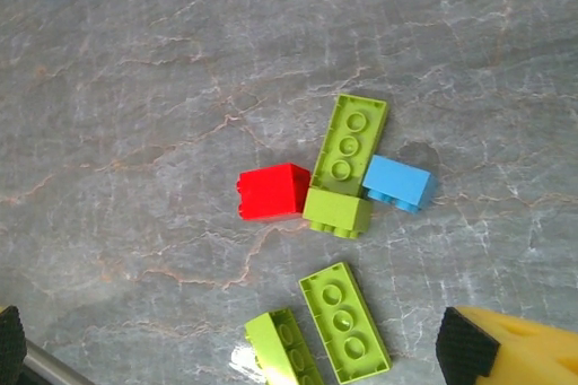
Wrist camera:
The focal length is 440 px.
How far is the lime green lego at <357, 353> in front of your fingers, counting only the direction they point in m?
around 0.113 m

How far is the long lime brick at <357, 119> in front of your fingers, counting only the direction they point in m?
around 0.198 m

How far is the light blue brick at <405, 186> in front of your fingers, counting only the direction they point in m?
around 0.139 m

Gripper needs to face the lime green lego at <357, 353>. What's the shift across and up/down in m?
right by 0.075 m, down by 0.142 m

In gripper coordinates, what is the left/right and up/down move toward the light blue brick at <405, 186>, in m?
right by 0.096 m, down by 0.044 m

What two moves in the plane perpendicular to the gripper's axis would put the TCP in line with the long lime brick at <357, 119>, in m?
right by 0.082 m, down by 0.027 m

